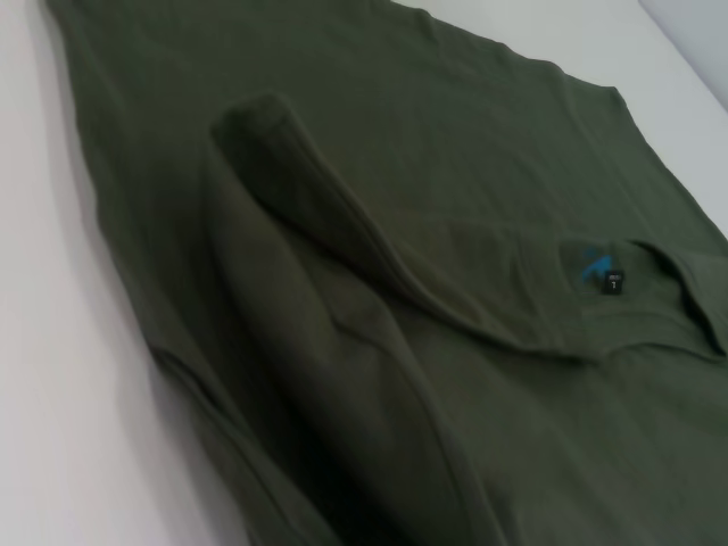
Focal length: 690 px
Can you tell how far the shirt at (399, 283) is from the camera? 26.5 cm
Quick check: how far is the shirt at (399, 283) from the label at (600, 267)? 17.5 cm
what's the real distance the surface at (559, 228) to the surface at (314, 247) 19.7 cm
delta depth the surface at (584, 281) vs the surface at (314, 247)? 12.2 cm
Tell me the distance from the viewpoint to the label at (600, 267). 39.2 cm
How far does the camera sit from the surface at (563, 242)? 38.6 cm
Report the depth value at the surface at (57, 308). 19.1 cm
